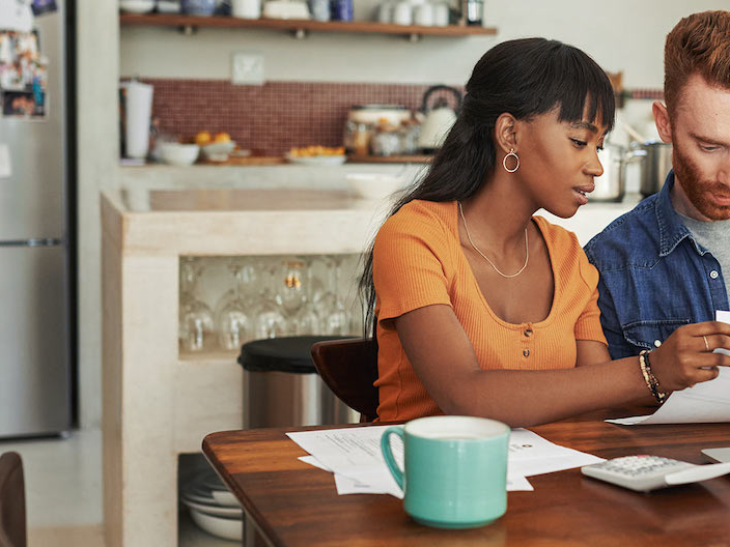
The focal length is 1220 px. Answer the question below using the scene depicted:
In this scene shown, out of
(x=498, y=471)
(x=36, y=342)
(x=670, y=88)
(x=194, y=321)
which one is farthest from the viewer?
(x=36, y=342)

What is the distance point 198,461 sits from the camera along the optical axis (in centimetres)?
319

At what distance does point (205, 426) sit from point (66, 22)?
7.00 feet

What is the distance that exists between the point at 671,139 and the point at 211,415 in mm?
1248

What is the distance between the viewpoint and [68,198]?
14.0ft

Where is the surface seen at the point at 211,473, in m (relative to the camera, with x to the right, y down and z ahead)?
(-0.36, 0.47, 2.92)

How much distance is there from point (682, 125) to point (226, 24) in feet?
11.1

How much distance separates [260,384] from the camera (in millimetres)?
2451

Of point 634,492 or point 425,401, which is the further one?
point 425,401

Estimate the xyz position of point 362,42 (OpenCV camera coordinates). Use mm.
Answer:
(-10, -978, 5200)

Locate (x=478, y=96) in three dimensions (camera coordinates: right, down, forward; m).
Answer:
(0.15, -0.24, 1.64)

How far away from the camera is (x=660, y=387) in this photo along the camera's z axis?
1.31 meters

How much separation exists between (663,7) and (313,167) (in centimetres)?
196

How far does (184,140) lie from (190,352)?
7.98 ft

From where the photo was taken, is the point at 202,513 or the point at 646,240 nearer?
the point at 646,240

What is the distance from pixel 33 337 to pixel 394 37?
2022mm

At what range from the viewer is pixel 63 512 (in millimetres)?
3428

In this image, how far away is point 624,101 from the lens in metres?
5.18

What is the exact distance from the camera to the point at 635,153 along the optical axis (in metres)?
2.91

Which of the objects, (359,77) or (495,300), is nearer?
(495,300)

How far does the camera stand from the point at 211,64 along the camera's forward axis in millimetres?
5055

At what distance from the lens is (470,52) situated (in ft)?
17.5

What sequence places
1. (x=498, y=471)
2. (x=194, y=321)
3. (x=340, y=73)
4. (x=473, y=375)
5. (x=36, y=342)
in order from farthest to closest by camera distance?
(x=340, y=73), (x=36, y=342), (x=194, y=321), (x=473, y=375), (x=498, y=471)
